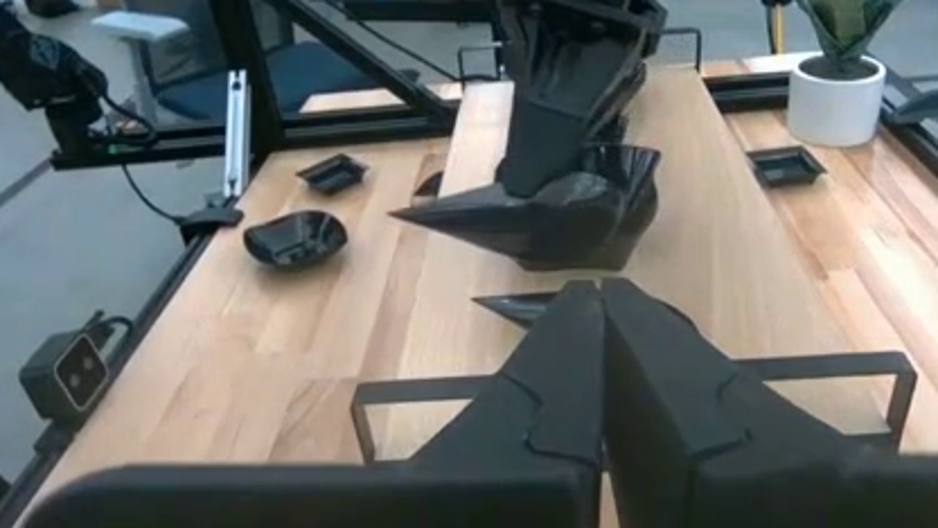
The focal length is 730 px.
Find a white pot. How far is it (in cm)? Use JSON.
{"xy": [835, 109], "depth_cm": 76.3}
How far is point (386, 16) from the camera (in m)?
1.31
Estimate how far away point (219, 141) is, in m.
0.91
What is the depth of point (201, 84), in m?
2.04
